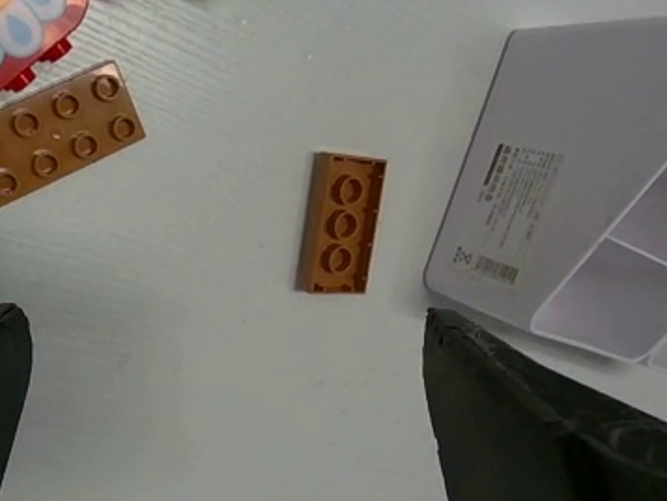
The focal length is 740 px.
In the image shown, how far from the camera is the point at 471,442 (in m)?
0.119

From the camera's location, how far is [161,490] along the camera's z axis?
325 mm

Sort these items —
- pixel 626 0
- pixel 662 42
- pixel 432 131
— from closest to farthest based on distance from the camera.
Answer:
pixel 662 42 → pixel 432 131 → pixel 626 0

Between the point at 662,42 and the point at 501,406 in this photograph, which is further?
the point at 662,42

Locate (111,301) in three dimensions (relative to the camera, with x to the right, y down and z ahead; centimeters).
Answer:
(-9.1, 2.1, 29.1)

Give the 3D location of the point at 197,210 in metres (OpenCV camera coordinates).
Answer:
(-0.057, -0.017, 0.305)

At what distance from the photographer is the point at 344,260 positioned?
0.344 meters

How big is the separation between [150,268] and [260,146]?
0.070m

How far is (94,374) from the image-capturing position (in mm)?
294

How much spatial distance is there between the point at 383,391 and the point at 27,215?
8.11 inches

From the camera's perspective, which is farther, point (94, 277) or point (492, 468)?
point (94, 277)

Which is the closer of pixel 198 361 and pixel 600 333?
pixel 198 361

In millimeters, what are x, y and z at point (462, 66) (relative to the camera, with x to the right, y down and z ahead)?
(63, -91, 370)

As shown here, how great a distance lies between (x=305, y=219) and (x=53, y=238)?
11.5 cm

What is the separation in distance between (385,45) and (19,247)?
7.31 inches

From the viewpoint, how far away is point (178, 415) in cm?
32.1

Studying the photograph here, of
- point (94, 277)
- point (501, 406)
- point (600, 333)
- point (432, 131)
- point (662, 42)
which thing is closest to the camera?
point (501, 406)

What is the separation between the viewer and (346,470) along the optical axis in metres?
0.386

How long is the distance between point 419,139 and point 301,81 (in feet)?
0.243

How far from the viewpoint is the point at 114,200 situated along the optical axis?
283mm

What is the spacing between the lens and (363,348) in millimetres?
374

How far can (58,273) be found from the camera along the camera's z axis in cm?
27.6

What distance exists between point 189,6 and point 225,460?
203 mm
